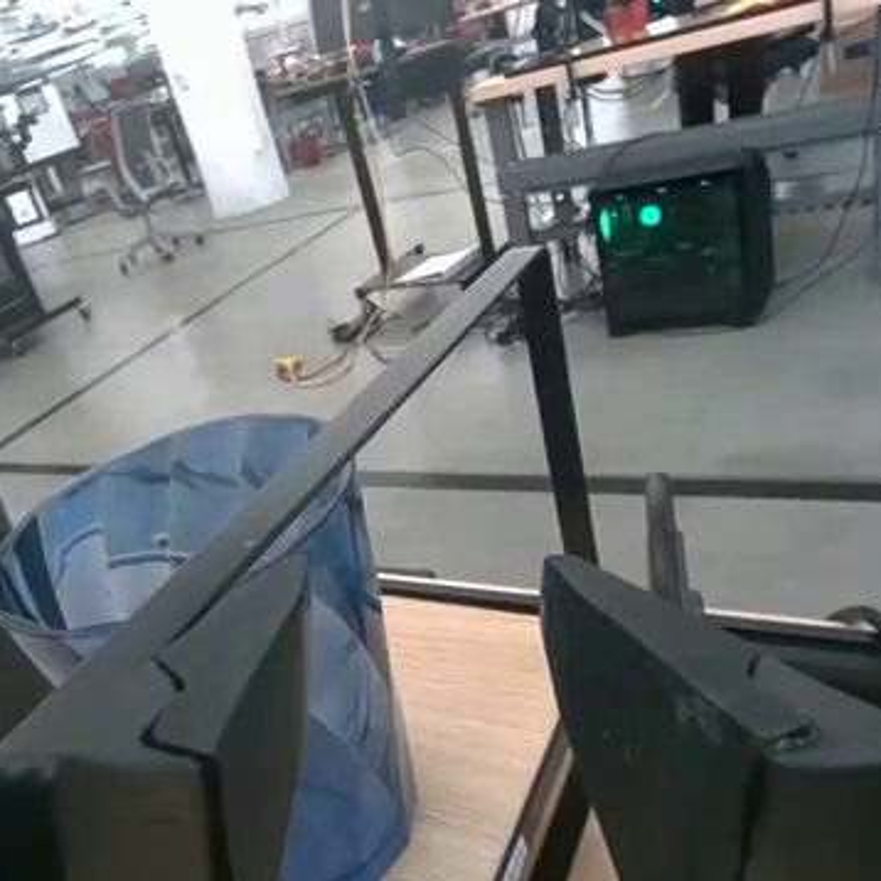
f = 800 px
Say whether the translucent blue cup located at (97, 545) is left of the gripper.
yep
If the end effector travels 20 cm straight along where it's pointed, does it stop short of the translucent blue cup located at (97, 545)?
nope
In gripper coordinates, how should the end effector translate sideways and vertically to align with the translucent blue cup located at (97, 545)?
left 7.9 cm; down 4.5 cm
